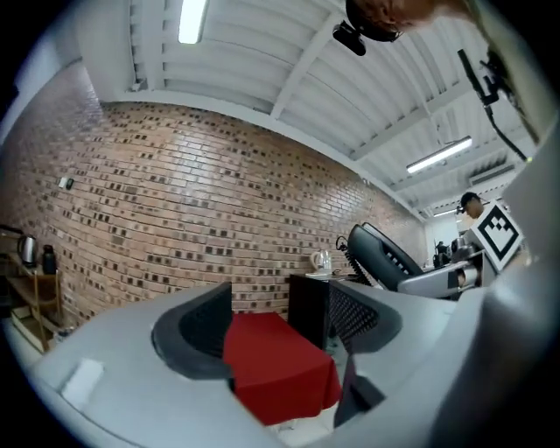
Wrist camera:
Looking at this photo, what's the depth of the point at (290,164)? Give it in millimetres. 1430mm
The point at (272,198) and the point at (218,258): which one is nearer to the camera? The point at (218,258)
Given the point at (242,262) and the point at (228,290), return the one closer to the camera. The point at (228,290)
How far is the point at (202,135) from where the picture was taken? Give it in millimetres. 1041mm
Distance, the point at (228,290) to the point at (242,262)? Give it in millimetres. 912mm
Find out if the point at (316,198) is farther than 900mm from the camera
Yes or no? Yes
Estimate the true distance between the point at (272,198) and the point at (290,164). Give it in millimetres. 545mm
